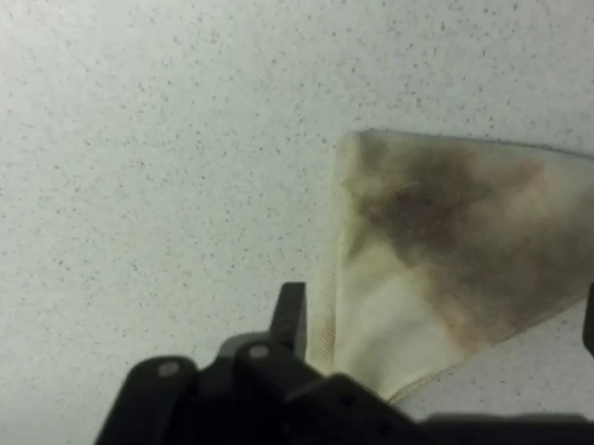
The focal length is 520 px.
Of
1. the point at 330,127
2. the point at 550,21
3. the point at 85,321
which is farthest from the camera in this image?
the point at 85,321

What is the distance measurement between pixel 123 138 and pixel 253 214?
8.5 cm

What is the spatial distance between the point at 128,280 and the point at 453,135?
0.729ft

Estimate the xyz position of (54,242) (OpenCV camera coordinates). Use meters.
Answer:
(-0.154, 0.013, 0.346)

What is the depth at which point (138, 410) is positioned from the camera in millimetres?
98

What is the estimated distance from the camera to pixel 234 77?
281mm

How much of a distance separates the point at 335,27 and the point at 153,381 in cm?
20.8

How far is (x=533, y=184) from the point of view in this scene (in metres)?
0.260

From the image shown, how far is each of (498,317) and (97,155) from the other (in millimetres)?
253

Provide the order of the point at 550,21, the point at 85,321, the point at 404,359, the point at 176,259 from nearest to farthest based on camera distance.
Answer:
the point at 550,21
the point at 404,359
the point at 176,259
the point at 85,321

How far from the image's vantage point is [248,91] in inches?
11.12

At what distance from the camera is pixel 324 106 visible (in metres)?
0.277

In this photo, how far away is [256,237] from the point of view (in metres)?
0.314

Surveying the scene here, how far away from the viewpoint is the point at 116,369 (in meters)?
0.377

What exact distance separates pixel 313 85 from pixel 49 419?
326 mm

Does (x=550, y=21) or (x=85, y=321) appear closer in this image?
(x=550, y=21)

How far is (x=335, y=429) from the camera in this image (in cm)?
8.5

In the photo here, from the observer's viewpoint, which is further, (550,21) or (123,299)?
(123,299)

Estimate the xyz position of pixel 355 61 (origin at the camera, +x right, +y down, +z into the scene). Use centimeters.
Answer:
(3.0, -8.3, 26.5)

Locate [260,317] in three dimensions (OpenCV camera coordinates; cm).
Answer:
(-2.3, 6.1, 33.6)

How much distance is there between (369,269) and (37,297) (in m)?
0.229

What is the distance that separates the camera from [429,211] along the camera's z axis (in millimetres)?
280

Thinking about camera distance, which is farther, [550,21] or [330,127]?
[330,127]
